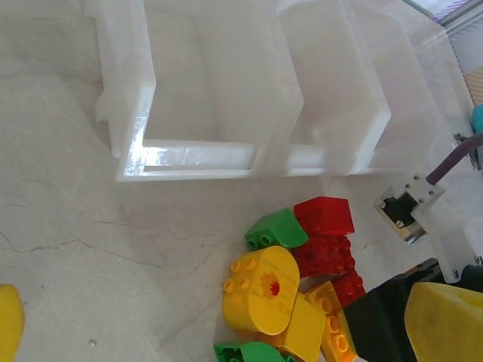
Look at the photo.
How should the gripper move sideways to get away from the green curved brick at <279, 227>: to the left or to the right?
left

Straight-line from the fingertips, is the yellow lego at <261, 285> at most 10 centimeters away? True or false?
false

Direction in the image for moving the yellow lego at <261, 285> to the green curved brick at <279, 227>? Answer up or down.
up

